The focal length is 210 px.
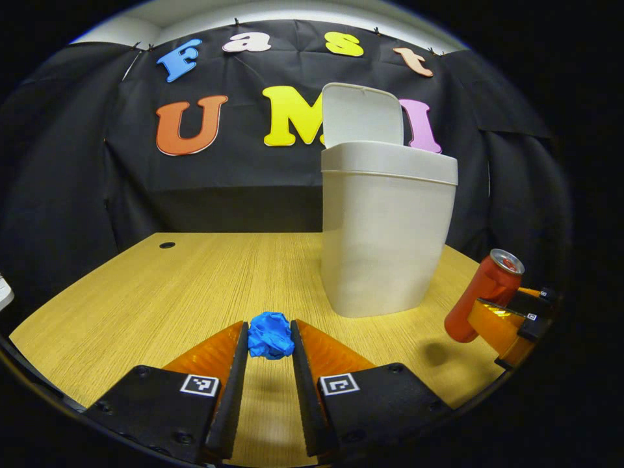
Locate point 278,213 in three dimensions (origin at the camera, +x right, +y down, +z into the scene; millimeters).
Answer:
(-110, -78, 680)

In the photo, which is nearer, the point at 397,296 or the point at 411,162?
the point at 411,162

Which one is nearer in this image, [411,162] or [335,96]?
[411,162]

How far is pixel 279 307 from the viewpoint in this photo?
1.022 ft

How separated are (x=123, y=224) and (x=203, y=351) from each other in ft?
2.795

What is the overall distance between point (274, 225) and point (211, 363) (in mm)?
622

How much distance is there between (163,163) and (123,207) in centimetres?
27.0

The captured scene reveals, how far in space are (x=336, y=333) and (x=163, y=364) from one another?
0.242 meters

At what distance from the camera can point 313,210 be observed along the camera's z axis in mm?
692

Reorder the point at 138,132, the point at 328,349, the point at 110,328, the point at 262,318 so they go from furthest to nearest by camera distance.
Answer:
the point at 138,132 → the point at 110,328 → the point at 262,318 → the point at 328,349

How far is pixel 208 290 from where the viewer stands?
33.1 centimetres

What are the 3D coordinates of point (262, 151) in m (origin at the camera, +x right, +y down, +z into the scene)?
(-0.158, -0.322, 0.646)

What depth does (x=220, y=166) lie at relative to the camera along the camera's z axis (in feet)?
2.044

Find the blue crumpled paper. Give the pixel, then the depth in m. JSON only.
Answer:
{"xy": [270, 334], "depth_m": 0.115}

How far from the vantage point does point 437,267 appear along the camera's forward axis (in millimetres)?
475

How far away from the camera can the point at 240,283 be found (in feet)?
1.215

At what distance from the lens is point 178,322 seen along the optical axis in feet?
0.791

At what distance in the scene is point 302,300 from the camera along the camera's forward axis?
0.336m

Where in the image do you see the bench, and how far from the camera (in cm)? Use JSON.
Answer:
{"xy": [196, 286], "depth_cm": 33.9}
